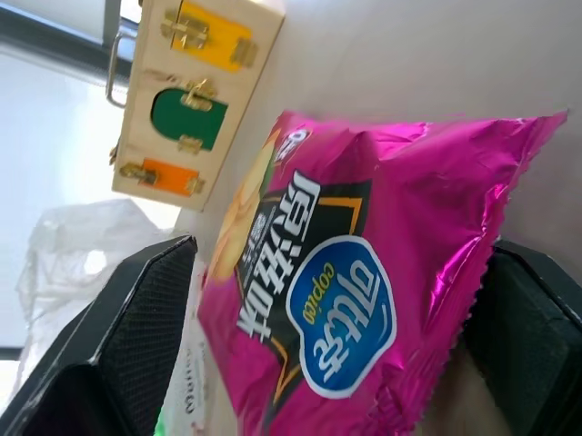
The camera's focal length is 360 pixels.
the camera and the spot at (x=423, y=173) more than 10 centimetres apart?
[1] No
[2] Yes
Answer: 1
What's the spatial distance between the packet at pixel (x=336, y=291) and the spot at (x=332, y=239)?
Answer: 1.5 centimetres.
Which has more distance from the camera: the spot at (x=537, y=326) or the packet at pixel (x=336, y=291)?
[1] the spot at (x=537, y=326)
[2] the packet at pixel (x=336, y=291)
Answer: 2
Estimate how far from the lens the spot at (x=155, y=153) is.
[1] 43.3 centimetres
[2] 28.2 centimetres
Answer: 1
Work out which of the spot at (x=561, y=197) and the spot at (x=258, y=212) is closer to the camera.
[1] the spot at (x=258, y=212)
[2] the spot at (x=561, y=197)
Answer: 2
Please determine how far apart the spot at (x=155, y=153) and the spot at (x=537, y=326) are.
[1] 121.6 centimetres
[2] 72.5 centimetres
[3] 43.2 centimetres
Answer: 3
